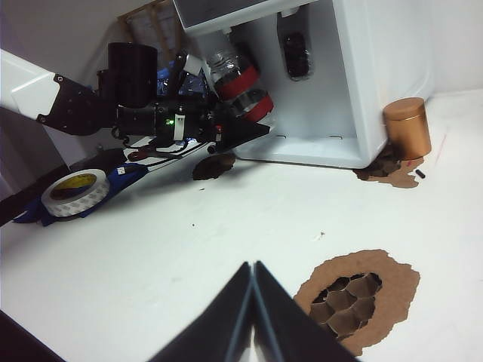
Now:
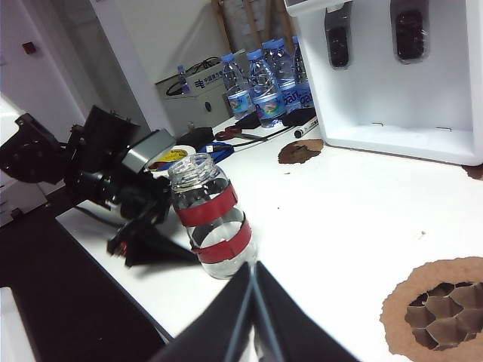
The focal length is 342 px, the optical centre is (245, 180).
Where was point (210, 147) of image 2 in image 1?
[122, 169]
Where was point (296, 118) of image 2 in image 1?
[207, 135]
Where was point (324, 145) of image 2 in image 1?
[236, 159]
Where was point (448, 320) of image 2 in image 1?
[346, 311]
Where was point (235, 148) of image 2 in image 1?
[150, 168]
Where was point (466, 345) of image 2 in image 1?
[360, 332]
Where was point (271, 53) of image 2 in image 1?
hidden
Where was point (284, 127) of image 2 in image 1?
[197, 143]
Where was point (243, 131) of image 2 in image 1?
[157, 150]
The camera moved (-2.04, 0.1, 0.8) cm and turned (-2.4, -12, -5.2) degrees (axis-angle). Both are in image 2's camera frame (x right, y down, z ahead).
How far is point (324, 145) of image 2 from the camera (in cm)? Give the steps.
In image 1: (236, 159)
Lens distortion: small
Without the rotation = (236, 159) rotated by (2.4, 12, 5.2) degrees = (311, 147)
Disparity in x = 311 - 324 = -13 px
Pixels from centre = 311 - 245 = 66 px
Depth = (focal length * move right - pixels from centre * move ahead) / disparity = (342 * (-2.04) - 66 * 0.8) / (-13) = (-697.68 - 52.8) / (-13) = -750.48 / (-13) = 57.7 cm
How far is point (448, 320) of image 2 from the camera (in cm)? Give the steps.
In image 1: (346, 311)
Lens distortion: small
Without the rotation = (346, 311) rotated by (2.4, 12, 5.2) degrees = (415, 318)
Disparity in x = 415 - 448 = -33 px
Pixels from centre = 415 - 245 = 170 px
Depth = (focal length * move right - pixels from centre * move ahead) / disparity = (342 * (-2.04) - 170 * 0.8) / (-33) = (-697.68 - 136) / (-33) = -833.68 / (-33) = 25.3 cm
